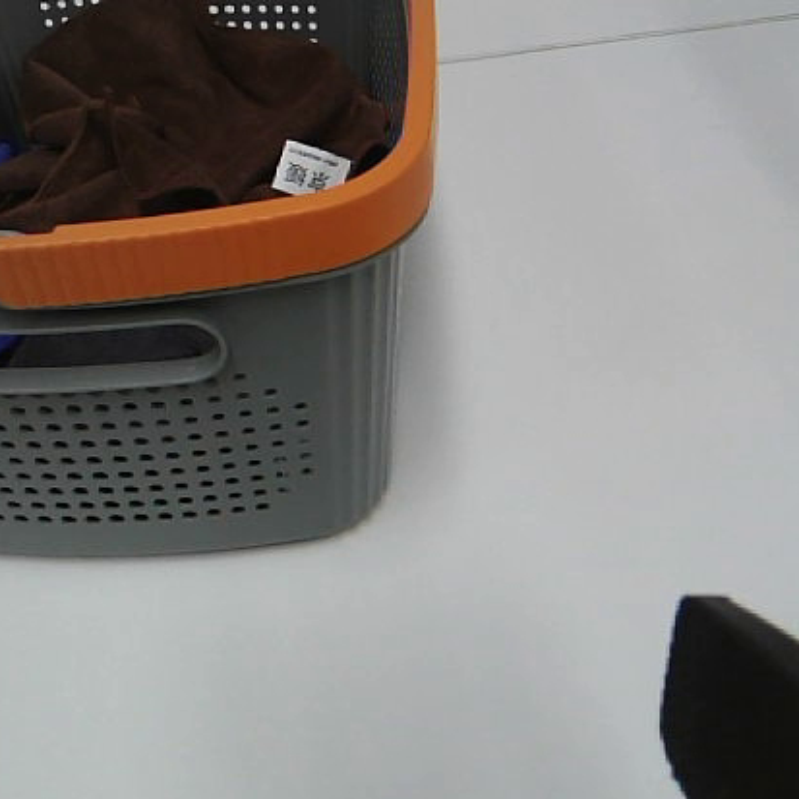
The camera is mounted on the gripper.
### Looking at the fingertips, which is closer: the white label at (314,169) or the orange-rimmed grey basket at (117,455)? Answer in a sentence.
Go with the orange-rimmed grey basket.

